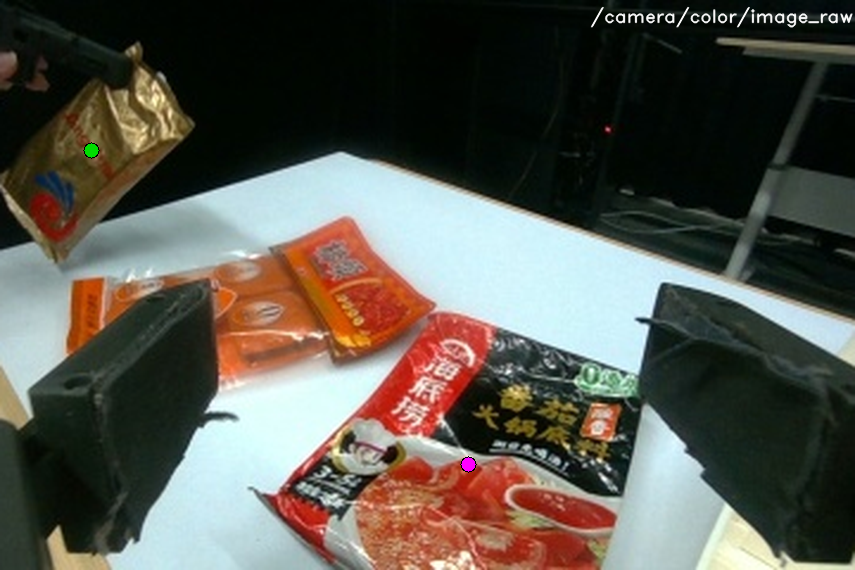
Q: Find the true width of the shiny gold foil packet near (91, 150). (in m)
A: 0.090 m
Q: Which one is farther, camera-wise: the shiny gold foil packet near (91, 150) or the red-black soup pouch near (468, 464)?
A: the shiny gold foil packet
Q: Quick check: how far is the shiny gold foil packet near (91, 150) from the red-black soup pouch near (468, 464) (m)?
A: 0.393 m
